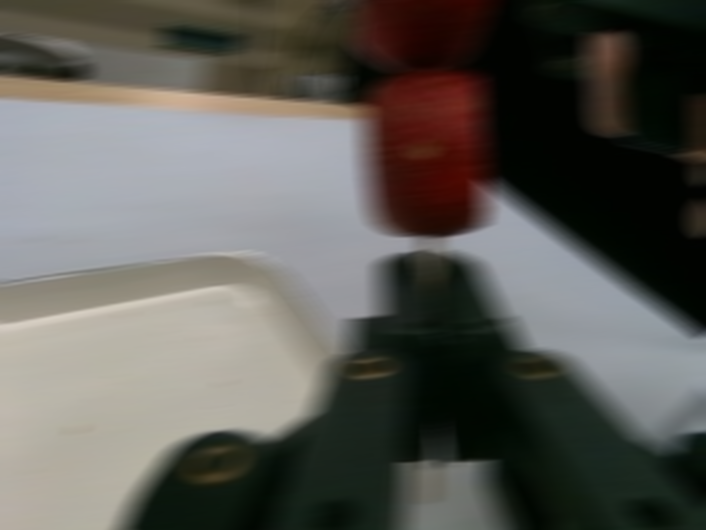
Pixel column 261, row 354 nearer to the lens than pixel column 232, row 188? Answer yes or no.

yes

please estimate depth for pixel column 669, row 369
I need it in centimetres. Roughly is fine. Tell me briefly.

Close to 33 cm.

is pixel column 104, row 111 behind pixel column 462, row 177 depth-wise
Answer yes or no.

yes

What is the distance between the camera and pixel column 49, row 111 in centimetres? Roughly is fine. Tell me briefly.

Depth: 36 cm.

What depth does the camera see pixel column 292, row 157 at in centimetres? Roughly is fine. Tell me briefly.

Estimated at 43 cm.

